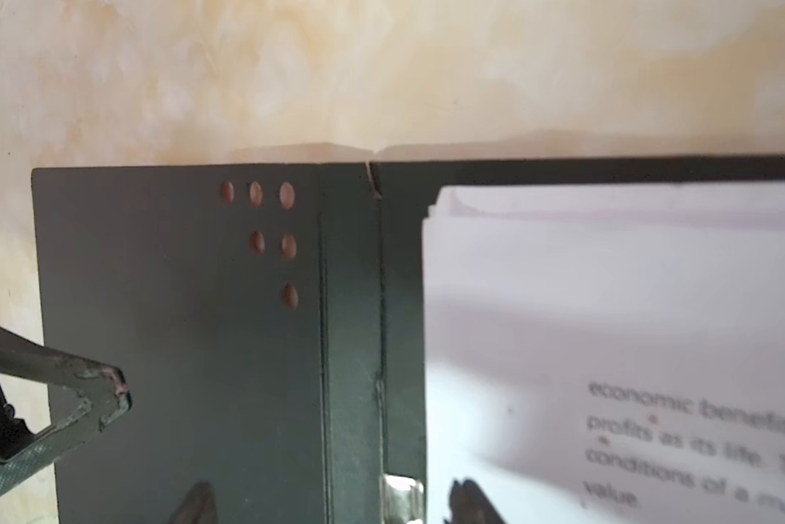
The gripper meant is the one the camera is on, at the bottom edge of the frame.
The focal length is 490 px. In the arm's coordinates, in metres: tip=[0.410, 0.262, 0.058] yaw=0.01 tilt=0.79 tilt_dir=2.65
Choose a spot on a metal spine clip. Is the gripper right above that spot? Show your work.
Metal spine clip: pixel (404, 518)
Spot straight below the gripper: (431, 425)
Gap right in the picture ≈ -0.008 m
Gap up in the picture ≈ -0.027 m
Picture right, in the arm's axes = (cos(yaw), sin(yaw)) = (cos(0.01), sin(0.01)) = (1.000, 0.010)
Picture up, in the arm's axes = (-sin(yaw), cos(yaw)) = (-0.010, 1.000)
Move = gap right * picture right + gap up * picture up = -0.008 * (1.000, 0.010) + (-0.027) * (-0.010, 1.000) = (-0.008, -0.027) m
Target = tip + move = (0.410, 0.262) + (-0.008, -0.027) = (0.402, 0.235) m
Distance to move = sqrt((-0.008)^2 + (-0.027)^2) = 0.028 m
Lined up (within 0.02 m)? 0.028 >= 0.02, so no
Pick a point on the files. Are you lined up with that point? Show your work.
Files: pixel (696, 320)
Spot straight below the gripper: (431, 425)
Gap right in the picture ≈ 0.052 m
Gap up in the picture ≈ 0.035 m
Picture right, in the arm's axes = (cos(yaw), sin(yaw)) = (cos(0.01), sin(0.01)) = (1.000, 0.010)
Picture up, in the arm's axes = (-sin(yaw), cos(yaw)) = (-0.010, 1.000)
Move = gap right * picture right + gap up * picture up = 0.052 * (1.000, 0.010) + 0.035 * (-0.010, 1.000) = (0.052, 0.036) m
Target = tip + move = (0.410, 0.262) + (0.052, 0.036) = (0.462, 0.298) m
Distance to move = sqrt(0.052^2 + 0.036^2) = 0.063 m
Lined up (within 0.02 m)? 0.063 >= 0.02, so no
